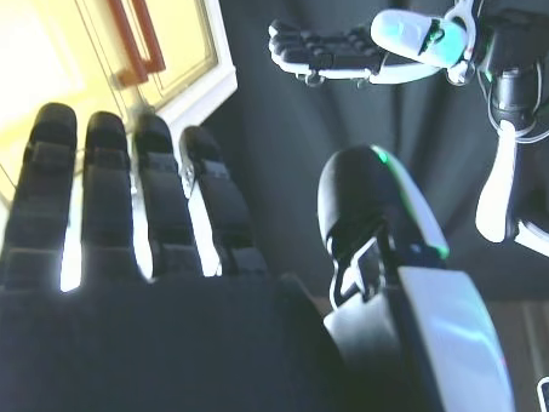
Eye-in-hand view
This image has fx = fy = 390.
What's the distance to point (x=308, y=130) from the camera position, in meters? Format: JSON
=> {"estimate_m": 0.880}
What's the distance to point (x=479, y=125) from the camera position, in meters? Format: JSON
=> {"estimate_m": 0.825}
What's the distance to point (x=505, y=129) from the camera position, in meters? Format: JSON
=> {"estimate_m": 0.491}
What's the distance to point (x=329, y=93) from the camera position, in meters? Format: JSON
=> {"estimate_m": 0.832}
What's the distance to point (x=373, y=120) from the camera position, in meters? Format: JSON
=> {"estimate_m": 0.849}
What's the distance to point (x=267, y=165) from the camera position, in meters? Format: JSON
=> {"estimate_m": 0.944}
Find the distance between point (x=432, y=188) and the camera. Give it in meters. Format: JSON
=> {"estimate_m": 0.908}
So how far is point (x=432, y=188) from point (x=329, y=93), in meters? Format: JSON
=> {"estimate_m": 0.322}
